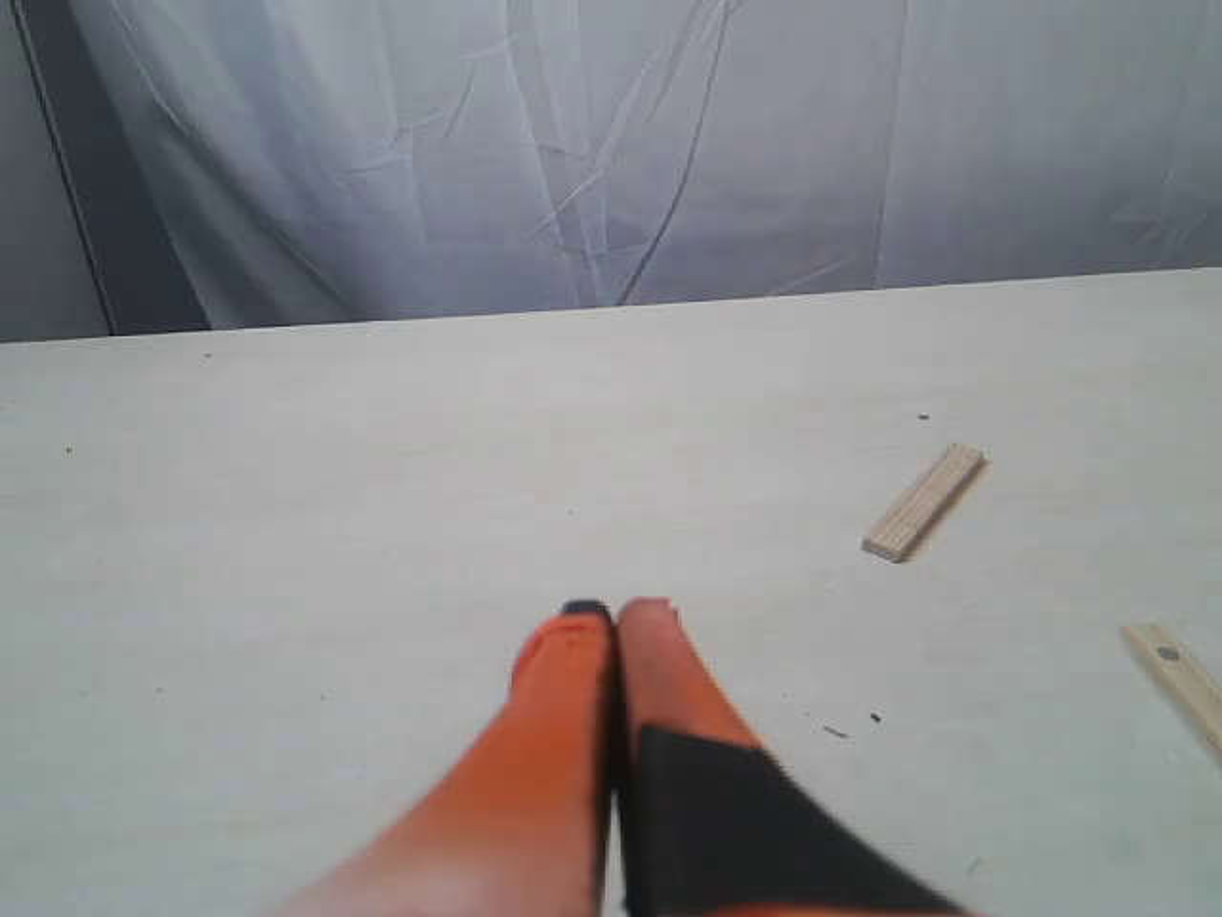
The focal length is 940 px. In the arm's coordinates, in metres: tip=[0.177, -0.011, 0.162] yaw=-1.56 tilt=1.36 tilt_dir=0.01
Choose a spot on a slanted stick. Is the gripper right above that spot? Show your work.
Slanted stick: at (927, 501)
Where the gripper would land: below the picture
Offset right in the picture ≈ 0.161 m
Offset up in the picture ≈ 0.297 m
Picture right, in the arm's axes = (cos(yaw), sin(yaw)) = (cos(-1.56), sin(-1.56)) = (0.011, -1.000)
Picture up, in the arm's axes = (-sin(yaw), cos(yaw)) = (1.000, 0.011)
Move = offset right × picture right + offset up × picture up = 0.161 × (0.011, -1.000) + 0.297 × (1.000, 0.011) = (0.299, -0.158) m
Goal = tip + move = (0.177, -0.011) + (0.299, -0.158) = (0.476, -0.169) m
Length of the move = √(0.299² + (-0.158)²) = 0.338 m
Lined up (within 0.02 m)? 0.338 ≥ 0.02, so no
